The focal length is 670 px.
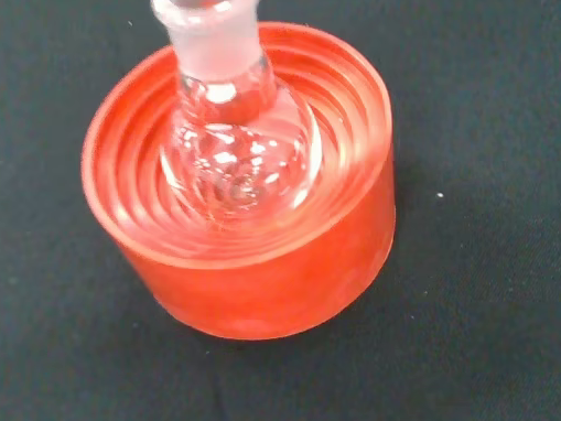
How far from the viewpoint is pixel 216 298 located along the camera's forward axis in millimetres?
190

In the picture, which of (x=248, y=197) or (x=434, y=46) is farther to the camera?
(x=434, y=46)

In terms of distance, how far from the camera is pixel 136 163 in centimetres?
20.8

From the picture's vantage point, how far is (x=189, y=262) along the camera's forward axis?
177mm

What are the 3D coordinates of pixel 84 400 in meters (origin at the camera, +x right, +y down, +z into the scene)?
(-0.063, 0.061, 0.215)

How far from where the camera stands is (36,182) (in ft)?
0.868

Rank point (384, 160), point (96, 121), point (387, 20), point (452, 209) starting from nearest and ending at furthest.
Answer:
1. point (384, 160)
2. point (96, 121)
3. point (452, 209)
4. point (387, 20)

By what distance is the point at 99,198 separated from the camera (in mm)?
193

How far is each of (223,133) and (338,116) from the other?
0.041m

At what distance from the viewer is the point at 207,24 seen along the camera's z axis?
0.168 metres

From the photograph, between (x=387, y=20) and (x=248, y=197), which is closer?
(x=248, y=197)

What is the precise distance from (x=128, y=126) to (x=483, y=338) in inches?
5.02

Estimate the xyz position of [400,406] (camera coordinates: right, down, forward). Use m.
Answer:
(0.035, 0.058, 0.200)

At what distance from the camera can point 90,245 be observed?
9.67 inches

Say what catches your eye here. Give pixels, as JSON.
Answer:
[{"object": "clear round-bottom flask", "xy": [232, 141]}, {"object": "red ribbed ring", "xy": [247, 269]}]

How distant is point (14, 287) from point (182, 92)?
104 millimetres

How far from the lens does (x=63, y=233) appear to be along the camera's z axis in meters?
0.250

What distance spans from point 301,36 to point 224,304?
0.088m
